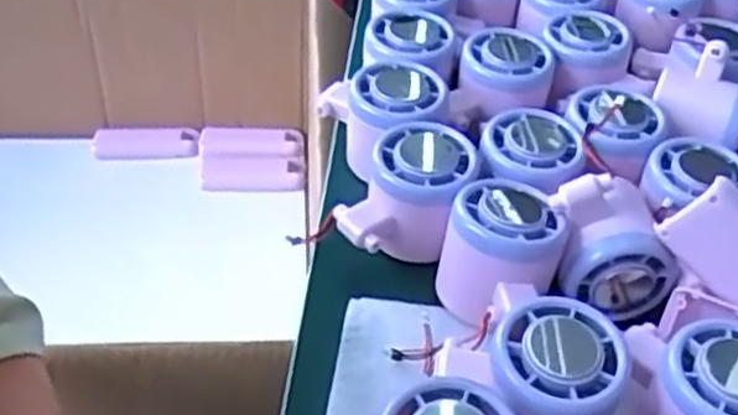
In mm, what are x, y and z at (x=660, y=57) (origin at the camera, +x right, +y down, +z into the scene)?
(187, -96, 541)

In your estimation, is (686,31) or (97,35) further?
(97,35)

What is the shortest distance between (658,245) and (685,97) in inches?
5.92

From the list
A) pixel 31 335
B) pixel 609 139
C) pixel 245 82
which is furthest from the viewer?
pixel 245 82

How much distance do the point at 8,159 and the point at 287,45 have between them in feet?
1.031

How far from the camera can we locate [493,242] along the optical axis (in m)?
0.389

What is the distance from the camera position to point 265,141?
0.906 m

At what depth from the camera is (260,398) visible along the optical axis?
0.515 m

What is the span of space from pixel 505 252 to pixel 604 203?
0.056 meters

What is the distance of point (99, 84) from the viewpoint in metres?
0.899

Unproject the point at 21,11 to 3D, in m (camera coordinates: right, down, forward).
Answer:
(-0.365, -0.206, 0.913)

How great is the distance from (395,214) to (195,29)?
501mm

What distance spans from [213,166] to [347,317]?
510 mm

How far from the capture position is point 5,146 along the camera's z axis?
0.907 metres

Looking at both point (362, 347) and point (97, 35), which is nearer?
point (362, 347)

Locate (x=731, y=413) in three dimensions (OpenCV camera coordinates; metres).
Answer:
(0.138, 0.079, 0.324)

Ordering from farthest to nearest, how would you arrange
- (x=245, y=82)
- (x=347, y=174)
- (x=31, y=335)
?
(x=245, y=82) → (x=347, y=174) → (x=31, y=335)

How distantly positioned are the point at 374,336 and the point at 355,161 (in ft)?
0.390

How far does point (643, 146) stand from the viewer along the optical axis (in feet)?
1.491

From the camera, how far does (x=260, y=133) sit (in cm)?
92.5

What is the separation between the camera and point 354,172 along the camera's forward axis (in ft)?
1.633

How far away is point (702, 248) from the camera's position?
0.392 m

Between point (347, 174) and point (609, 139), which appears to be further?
point (347, 174)
